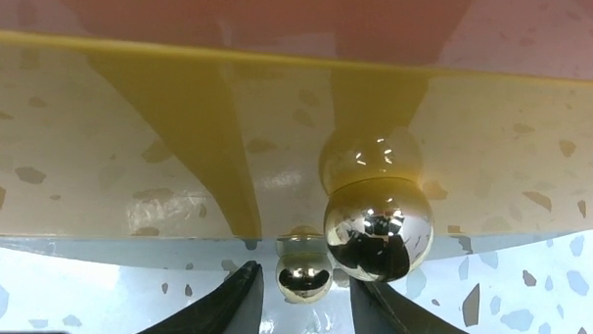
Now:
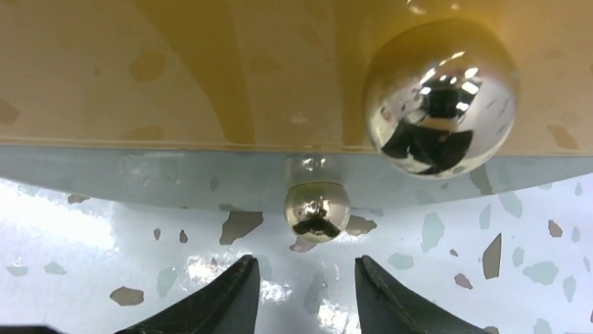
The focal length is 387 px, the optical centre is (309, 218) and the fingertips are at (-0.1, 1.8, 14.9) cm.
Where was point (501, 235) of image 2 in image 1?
[479, 285]
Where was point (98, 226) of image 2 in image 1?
[111, 285]
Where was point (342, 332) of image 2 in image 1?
out of view
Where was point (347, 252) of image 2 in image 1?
[337, 303]
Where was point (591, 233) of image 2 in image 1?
[563, 282]
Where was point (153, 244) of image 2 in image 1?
[161, 297]
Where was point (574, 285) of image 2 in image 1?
[549, 331]
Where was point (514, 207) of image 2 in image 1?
[490, 258]
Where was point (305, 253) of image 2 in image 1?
[298, 304]
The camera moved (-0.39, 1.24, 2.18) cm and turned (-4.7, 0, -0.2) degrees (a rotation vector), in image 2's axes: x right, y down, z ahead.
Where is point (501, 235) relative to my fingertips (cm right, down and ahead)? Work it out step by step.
In image 1: (479, 285)
Lens distortion: small
Without the rotation = (479, 285) rotated by (4.7, 0, 0.2) degrees = (477, 253)
Disparity in x = 477 - 501 = -24 px
Pixels from centre = 477 - 309 = 168 px
Depth = (focal length * move right - pixels from centre * move ahead) / disparity = (387 * (-0.39) - 168 * 2.18) / (-24) = (-150.93 - 366.24) / (-24) = -517.17 / (-24) = 21.5 cm
Right of the camera = (x - centre x) * depth / focal length = (501 - 309) * 21.5 / 387 = 10.7 cm
Down from the camera = (y - centre y) * depth / focal length = (235 - 218) * 21.5 / 387 = 0.9 cm
From the fingertips = (right, down, depth) - fingertips = (10.7, 0.9, 21.5) - (-0.1, 1.8, 14.9) = (10.8, -0.9, 6.6) cm
Would the fingertips close on that exact spot? no
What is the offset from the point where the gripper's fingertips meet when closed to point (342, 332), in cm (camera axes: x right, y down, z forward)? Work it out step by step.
In image 1: out of view, so can't triangulate
Estimated depth ≈ 18.6 cm
Right of the camera = (x - centre x) * depth / focal length = (342 - 309) * 18.6 / 387 = 1.6 cm
Down from the camera = (y - centre y) * depth / focal length = (332 - 218) * 18.6 / 387 = 5.5 cm
From the fingertips = (right, down, depth) - fingertips = (1.6, 5.5, 18.6) - (-0.1, 1.8, 14.9) = (1.7, 3.7, 3.7) cm
Would the fingertips close on that exact spot? no
